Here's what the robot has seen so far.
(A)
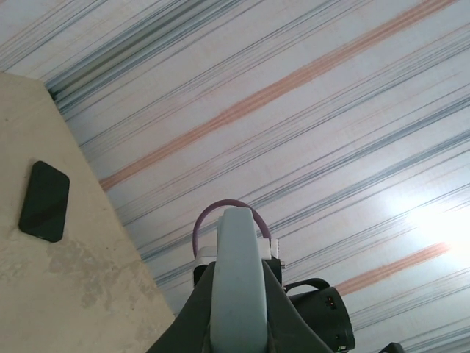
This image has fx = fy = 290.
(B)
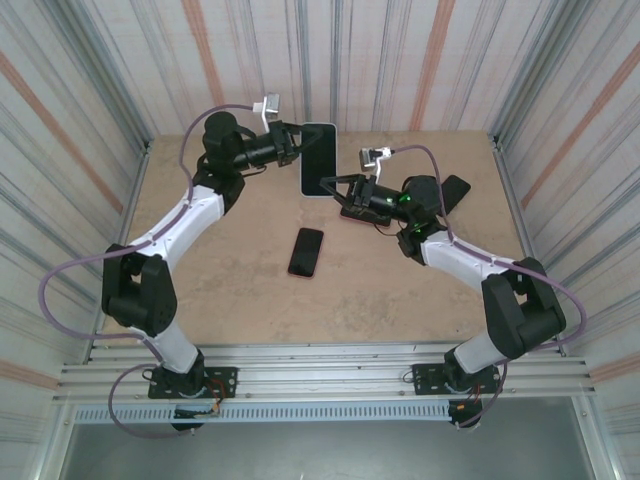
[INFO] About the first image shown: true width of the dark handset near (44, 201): 73 mm
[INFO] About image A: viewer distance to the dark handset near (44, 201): 499 mm
